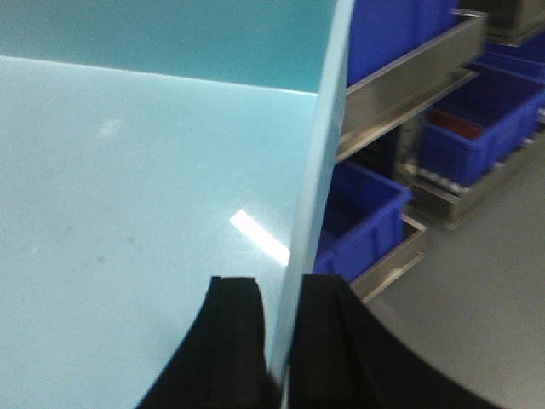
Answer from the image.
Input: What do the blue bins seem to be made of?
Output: Plastic
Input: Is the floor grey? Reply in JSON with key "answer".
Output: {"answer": "yes"}
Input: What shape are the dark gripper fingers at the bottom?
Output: They are tapered, narrowing toward their blunt tips.
Input: Let me know the depth of the spot at pixel (12, 244). (Unit: cm) Roughly is fine.
Output: 21
